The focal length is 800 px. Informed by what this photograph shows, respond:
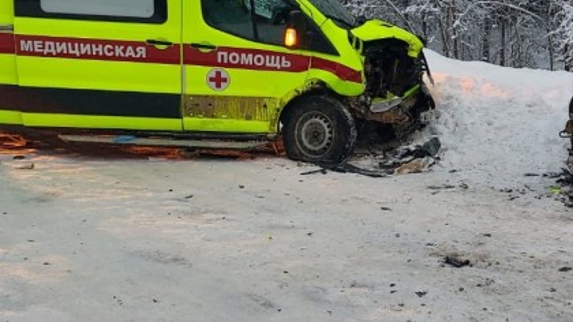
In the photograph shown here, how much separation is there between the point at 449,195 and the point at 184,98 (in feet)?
9.33

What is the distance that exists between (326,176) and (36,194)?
103 inches

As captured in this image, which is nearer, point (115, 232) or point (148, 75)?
point (115, 232)

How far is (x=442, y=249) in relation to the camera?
237 inches

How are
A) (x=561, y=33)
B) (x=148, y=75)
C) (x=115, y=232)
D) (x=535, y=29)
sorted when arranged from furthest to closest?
1. (x=535, y=29)
2. (x=561, y=33)
3. (x=148, y=75)
4. (x=115, y=232)

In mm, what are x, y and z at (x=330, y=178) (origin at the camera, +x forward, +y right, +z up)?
(7938, 446, -163)

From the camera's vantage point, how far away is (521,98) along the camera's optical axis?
29.6 feet

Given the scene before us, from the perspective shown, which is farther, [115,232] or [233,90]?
[233,90]

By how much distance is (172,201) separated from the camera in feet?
23.7

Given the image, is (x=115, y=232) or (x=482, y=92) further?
(x=482, y=92)

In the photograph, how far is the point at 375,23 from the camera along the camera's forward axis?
8.95 m

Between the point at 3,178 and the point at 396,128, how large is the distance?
3.90 metres

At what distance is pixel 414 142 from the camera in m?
8.85

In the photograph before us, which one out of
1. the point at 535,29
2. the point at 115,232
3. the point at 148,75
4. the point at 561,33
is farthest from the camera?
the point at 535,29

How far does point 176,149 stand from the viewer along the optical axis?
9.03m

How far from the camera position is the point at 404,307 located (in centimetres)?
498

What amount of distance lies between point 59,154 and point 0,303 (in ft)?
12.8

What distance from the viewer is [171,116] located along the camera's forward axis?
836 centimetres

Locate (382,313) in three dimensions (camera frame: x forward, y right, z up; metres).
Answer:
(4.92, 0.59, -0.92)

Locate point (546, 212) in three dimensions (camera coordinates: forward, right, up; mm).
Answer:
(6879, 2277, -455)

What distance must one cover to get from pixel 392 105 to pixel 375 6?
1594 cm

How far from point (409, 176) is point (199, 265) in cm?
298

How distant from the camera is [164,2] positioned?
26.7 ft
